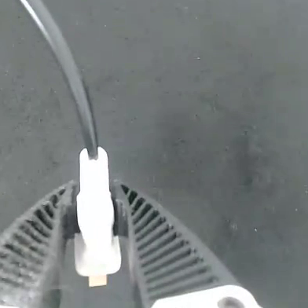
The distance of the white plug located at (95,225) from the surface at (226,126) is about 15.0 cm.
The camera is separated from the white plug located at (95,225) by 11.8 cm.
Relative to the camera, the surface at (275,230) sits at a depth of 23.2 cm.
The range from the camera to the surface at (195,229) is 22.3 cm.
